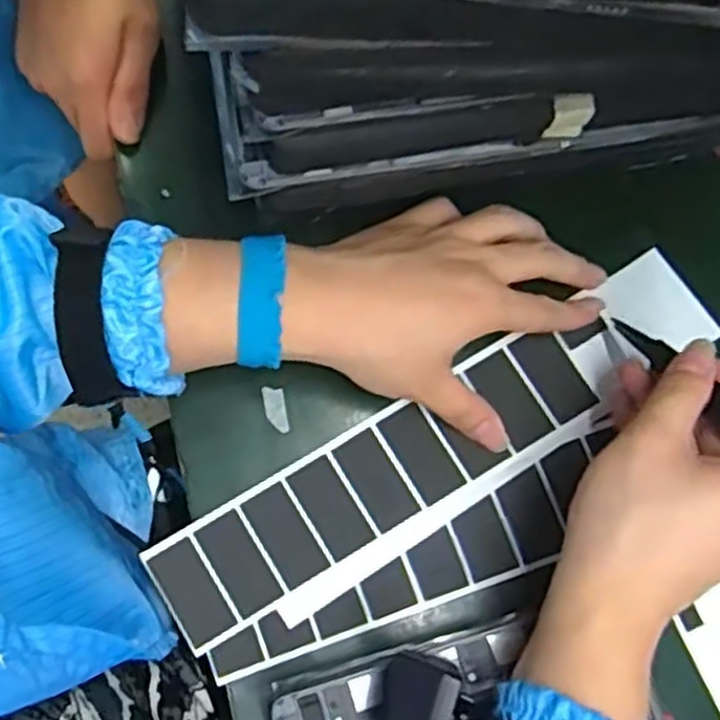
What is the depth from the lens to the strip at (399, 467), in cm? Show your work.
Edge pixels: (193, 646), (719, 332)
Real span across the view ≈ 31.5 cm
Span in pixels = sqrt((719 - 193)^2 + (646 - 332)^2) = 613 px
Focal length ≈ 800 px
Depth = focal length * real span / span in pixels = 800 * 31.5 / 613 = 41.1 cm
